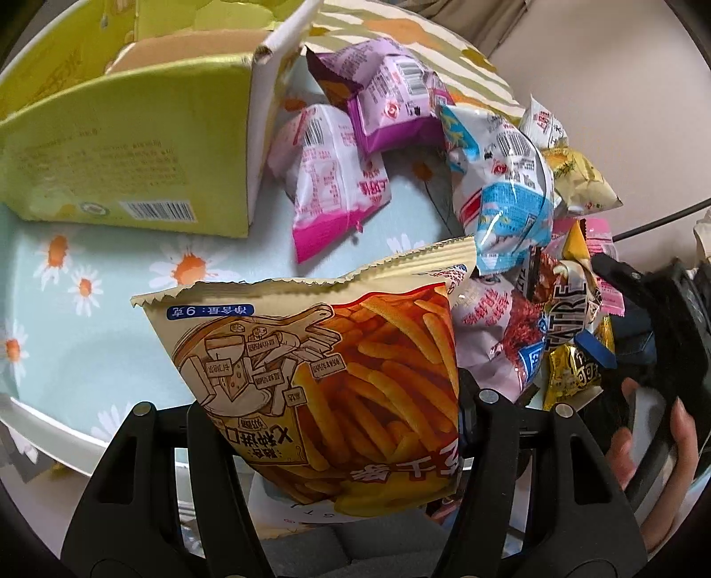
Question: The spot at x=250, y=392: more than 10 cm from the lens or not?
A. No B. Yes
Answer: A. No

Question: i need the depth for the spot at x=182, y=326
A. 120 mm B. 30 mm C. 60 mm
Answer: C. 60 mm

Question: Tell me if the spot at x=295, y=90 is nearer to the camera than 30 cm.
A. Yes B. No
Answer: A. Yes

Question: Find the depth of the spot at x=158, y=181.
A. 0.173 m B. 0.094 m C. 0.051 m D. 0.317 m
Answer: B. 0.094 m

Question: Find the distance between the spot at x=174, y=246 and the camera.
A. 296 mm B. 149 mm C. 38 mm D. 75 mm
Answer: B. 149 mm

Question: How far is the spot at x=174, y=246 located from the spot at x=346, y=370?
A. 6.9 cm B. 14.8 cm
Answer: B. 14.8 cm

